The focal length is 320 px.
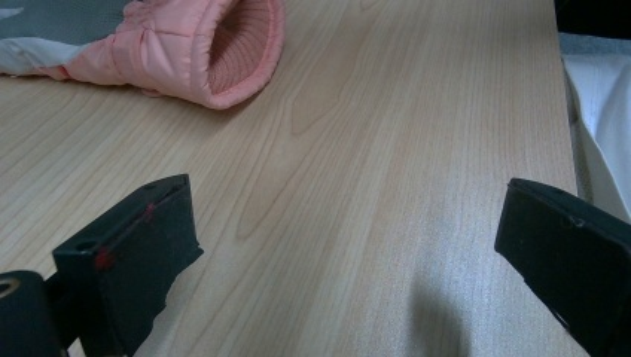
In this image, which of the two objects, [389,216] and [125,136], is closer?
[389,216]

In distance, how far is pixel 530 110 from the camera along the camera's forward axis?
168mm

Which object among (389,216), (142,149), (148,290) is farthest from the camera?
(142,149)

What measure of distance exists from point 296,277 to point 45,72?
7.31 inches

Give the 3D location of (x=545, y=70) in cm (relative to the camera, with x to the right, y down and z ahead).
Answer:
(13.5, -6.4, 18.8)

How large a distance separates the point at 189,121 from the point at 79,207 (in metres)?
0.06

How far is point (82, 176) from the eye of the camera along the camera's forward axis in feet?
0.48

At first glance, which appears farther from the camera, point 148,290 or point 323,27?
point 323,27

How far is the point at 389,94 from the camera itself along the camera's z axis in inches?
6.97

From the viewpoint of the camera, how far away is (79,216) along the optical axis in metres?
0.14

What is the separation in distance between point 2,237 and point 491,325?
0.620 feet

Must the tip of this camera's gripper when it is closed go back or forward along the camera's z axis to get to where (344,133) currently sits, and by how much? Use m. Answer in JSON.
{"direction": "forward", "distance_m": 0.047}

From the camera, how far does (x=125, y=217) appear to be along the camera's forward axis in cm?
6.8

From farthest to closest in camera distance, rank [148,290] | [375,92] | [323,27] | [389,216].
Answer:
[323,27], [375,92], [389,216], [148,290]

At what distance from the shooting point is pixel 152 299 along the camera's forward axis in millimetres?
74

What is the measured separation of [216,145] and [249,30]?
74 mm

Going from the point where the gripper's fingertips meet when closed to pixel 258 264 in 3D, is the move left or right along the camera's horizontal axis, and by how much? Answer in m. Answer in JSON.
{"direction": "left", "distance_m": 0.031}

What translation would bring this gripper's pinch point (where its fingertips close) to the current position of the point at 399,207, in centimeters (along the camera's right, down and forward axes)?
(2.6, 0.5, 2.2)

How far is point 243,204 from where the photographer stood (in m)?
0.14

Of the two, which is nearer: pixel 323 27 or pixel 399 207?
pixel 399 207

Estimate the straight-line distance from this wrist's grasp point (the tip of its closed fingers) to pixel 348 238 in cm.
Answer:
2.2

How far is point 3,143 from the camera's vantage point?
0.525 feet

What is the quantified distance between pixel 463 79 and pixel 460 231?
9.9 centimetres

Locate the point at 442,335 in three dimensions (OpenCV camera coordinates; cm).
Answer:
(4.2, 5.2, 10.6)

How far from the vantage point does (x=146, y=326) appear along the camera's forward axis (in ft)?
0.23

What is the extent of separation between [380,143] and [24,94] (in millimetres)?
200

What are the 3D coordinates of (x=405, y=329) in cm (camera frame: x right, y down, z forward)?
(3.0, 5.0, 10.8)
